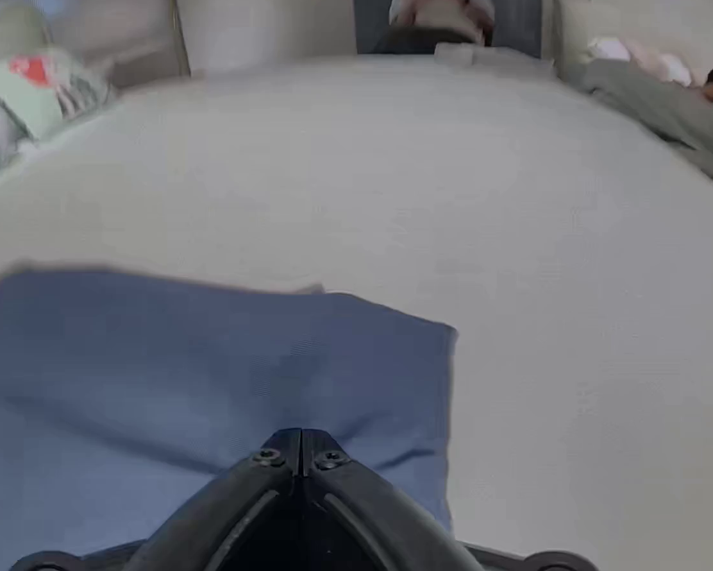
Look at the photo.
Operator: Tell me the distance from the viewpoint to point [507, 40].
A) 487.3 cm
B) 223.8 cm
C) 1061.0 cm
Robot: B)
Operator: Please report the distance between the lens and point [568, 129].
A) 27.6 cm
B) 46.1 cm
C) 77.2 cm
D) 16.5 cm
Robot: B)
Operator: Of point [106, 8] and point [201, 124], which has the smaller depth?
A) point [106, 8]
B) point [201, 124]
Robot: B)
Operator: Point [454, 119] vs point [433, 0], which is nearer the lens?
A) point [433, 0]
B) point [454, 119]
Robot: B)
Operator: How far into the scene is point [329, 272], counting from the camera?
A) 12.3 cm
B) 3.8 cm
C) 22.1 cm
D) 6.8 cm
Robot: C)
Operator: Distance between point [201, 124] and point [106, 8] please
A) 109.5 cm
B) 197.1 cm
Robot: B)
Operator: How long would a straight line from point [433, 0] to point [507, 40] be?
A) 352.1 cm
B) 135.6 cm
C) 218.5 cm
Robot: B)
